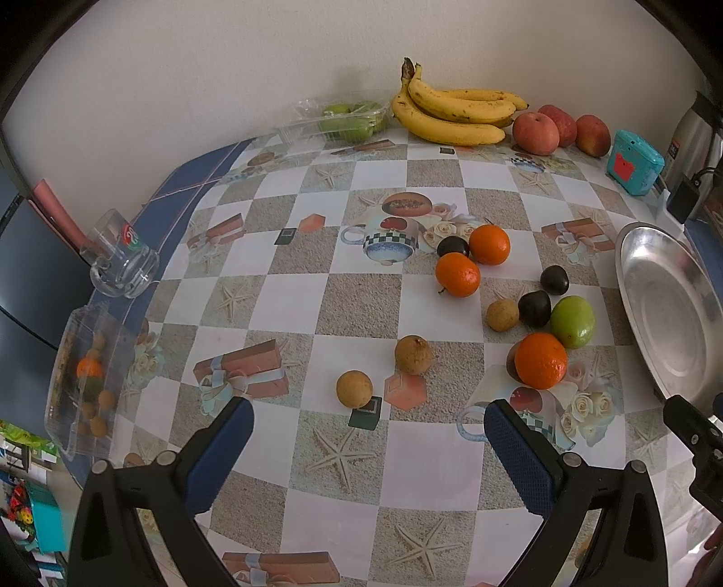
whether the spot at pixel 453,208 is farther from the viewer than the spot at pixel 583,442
Yes
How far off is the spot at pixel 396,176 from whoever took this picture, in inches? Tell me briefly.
About 11.8 in from the camera.
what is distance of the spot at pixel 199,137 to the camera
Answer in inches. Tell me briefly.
Around 17.9 in.
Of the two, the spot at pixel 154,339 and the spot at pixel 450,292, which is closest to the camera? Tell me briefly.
The spot at pixel 450,292 is closer to the camera.
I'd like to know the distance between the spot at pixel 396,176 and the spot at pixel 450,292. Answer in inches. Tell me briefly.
Roughly 6.8 in in a straight line.
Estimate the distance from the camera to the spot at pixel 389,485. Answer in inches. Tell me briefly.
About 6.3 in.
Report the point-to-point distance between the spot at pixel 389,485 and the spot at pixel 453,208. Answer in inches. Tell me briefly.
Best guess: 10.2 in.
